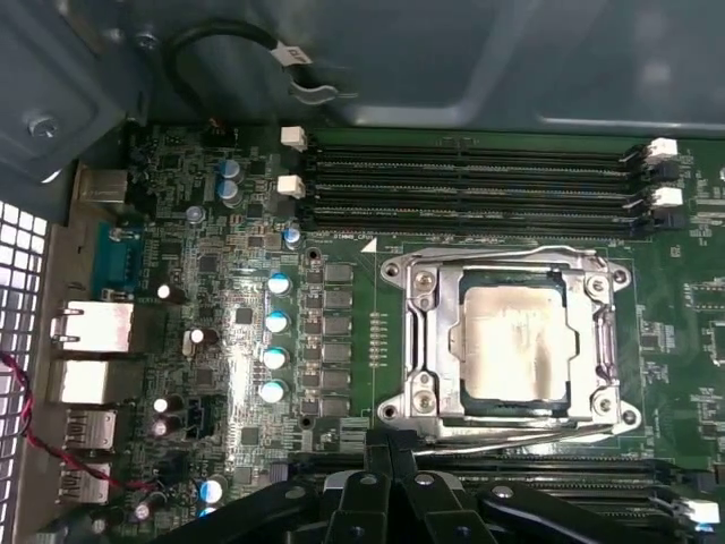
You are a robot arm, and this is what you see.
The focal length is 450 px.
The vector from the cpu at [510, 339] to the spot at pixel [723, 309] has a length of 94 millimetres.
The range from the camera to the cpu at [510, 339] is 173 millimetres.
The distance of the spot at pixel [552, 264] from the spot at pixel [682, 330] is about 61 millimetres.
